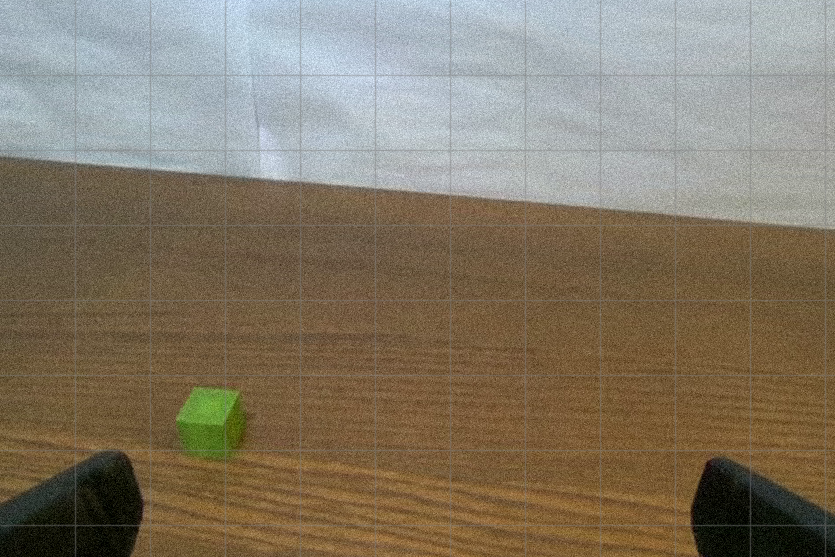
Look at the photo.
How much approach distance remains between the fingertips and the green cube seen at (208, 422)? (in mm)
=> 167 mm.
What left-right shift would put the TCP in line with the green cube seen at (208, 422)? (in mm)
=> Left 112 mm.
